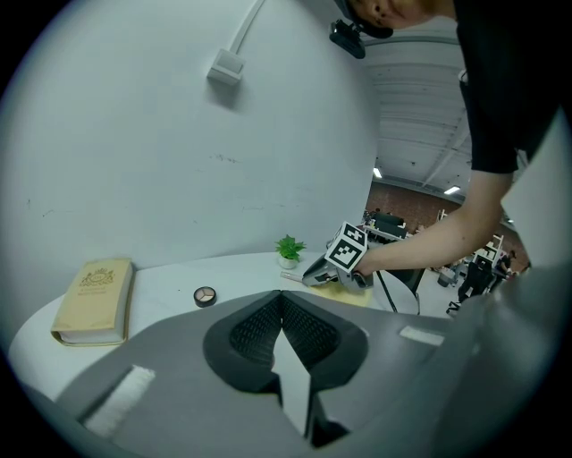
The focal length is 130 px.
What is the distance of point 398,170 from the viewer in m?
3.655

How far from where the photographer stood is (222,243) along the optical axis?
43.7 centimetres

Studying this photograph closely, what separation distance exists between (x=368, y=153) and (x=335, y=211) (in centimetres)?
93.4

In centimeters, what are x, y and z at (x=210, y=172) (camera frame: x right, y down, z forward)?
(-20.3, -15.7, 33.9)

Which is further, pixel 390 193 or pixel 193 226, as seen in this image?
pixel 390 193

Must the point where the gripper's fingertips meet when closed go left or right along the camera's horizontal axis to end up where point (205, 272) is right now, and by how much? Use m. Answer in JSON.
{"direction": "left", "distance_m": 0.229}

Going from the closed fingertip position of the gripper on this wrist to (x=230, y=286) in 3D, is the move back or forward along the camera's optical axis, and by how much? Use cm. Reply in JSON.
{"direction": "forward", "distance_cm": 20.9}

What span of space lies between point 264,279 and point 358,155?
1.299 m

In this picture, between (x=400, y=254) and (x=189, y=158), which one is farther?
(x=189, y=158)

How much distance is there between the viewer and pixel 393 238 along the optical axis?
285.5 cm

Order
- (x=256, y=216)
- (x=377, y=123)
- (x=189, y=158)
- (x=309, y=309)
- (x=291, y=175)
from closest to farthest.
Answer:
(x=309, y=309)
(x=189, y=158)
(x=256, y=216)
(x=291, y=175)
(x=377, y=123)

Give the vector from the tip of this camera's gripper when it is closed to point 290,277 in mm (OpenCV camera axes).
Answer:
(18, 100, 286)

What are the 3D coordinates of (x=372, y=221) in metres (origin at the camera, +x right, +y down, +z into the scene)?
(2.474, -0.171, 3.318)

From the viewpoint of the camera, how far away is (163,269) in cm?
30.1

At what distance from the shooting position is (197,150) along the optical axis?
0.965 feet

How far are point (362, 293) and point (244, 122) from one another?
0.626 m

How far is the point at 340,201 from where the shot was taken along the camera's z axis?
3.371 ft

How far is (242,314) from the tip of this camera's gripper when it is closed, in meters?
0.050

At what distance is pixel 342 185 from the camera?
3.182 feet

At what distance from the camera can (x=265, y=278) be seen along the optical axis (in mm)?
380

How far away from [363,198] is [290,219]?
1.354 m

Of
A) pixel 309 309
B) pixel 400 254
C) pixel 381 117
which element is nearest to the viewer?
pixel 309 309

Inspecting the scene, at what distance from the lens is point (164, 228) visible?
0.297m

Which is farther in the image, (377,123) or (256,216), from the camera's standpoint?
(377,123)

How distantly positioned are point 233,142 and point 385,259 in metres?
0.511

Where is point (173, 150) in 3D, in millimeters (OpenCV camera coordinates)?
(-268, -190, 253)

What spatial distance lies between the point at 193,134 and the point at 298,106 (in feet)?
1.431
